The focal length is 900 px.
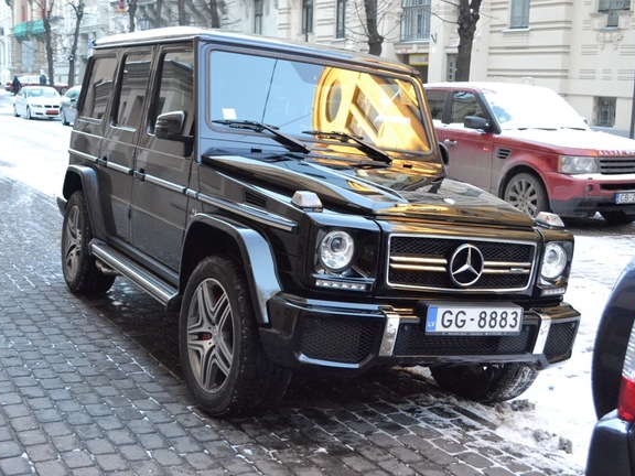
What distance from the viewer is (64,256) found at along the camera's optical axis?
7296 millimetres

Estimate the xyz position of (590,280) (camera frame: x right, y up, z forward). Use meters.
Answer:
(2.51, -0.39, 8.28)

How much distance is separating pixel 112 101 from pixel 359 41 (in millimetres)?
29596

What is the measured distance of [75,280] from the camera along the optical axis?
7030 millimetres

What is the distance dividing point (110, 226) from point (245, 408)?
2.46 m

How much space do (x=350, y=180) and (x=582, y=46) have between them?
23559 millimetres

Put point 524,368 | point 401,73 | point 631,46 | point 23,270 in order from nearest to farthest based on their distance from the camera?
point 524,368, point 401,73, point 23,270, point 631,46

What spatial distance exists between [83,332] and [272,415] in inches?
79.6

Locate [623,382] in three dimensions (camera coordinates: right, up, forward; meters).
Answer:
(0.86, -0.41, 2.52)

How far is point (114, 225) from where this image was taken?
633 cm

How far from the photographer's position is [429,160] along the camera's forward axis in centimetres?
570

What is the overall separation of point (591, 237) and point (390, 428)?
7080 mm

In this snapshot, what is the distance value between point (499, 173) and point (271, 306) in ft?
26.7

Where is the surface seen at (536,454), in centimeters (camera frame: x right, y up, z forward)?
(104, -103, 430)

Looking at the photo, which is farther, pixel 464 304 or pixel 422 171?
pixel 422 171

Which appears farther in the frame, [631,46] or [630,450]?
[631,46]

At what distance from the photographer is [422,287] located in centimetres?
414

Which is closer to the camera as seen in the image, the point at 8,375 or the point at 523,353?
the point at 523,353

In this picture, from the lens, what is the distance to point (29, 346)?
574cm

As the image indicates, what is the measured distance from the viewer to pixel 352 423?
15.2 ft

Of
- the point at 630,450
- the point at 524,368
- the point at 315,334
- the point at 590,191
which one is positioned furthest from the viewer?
the point at 590,191

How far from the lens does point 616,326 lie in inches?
119

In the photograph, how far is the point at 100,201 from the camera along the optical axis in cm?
659
